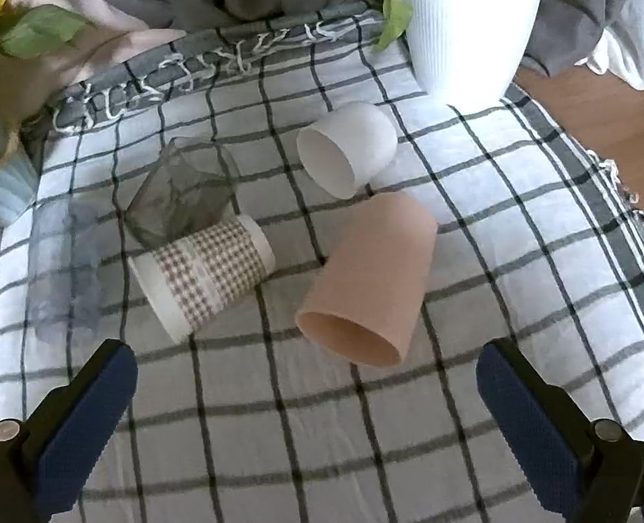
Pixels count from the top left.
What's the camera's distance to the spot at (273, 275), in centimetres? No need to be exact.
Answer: 33
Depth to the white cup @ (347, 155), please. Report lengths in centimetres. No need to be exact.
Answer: 30
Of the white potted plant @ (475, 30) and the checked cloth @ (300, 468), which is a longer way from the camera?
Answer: white potted plant
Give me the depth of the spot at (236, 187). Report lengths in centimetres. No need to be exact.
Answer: 37
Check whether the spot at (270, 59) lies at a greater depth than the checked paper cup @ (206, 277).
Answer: yep
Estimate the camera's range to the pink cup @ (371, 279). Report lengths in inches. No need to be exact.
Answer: 10
